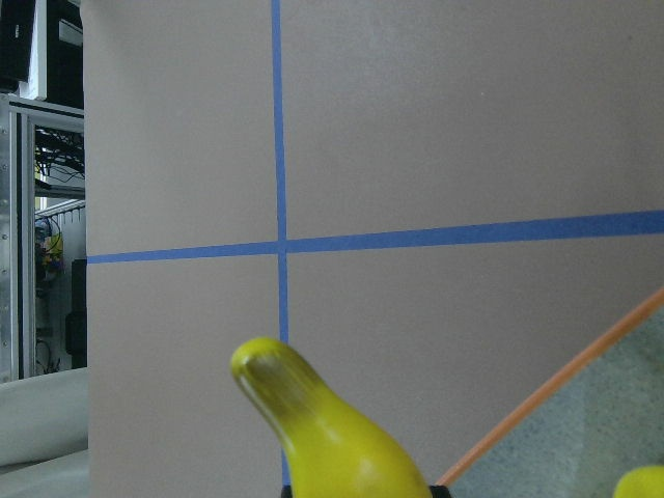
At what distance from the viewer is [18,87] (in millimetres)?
1233

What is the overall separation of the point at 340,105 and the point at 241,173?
120mm

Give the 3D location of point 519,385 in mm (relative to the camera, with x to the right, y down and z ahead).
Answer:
(96, 69, 247)

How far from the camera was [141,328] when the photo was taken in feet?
1.753

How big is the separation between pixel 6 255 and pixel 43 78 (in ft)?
1.423

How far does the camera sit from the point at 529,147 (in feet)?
0.797

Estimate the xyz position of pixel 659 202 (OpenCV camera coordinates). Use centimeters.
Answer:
(14.0, -2.1, 20.5)

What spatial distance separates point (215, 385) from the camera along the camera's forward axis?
436 millimetres

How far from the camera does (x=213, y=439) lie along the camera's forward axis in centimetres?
43.7

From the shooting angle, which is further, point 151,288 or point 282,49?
point 151,288

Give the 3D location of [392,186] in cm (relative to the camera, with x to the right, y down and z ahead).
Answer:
(3.8, -4.1, 30.1)

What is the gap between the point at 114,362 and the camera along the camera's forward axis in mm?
580

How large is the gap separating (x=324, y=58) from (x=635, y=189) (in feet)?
0.722

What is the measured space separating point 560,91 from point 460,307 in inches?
4.78

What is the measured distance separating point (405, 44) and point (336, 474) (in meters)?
0.257

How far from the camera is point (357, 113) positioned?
32.1cm

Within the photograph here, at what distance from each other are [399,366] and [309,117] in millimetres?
187

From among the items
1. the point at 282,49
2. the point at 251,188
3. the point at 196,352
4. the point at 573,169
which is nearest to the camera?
the point at 573,169

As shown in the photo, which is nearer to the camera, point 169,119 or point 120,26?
point 169,119

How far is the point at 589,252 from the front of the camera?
224 millimetres

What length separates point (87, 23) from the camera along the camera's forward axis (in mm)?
642

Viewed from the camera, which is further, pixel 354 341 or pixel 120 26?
pixel 120 26

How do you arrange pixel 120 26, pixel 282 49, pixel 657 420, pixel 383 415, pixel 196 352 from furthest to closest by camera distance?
pixel 120 26
pixel 196 352
pixel 282 49
pixel 383 415
pixel 657 420
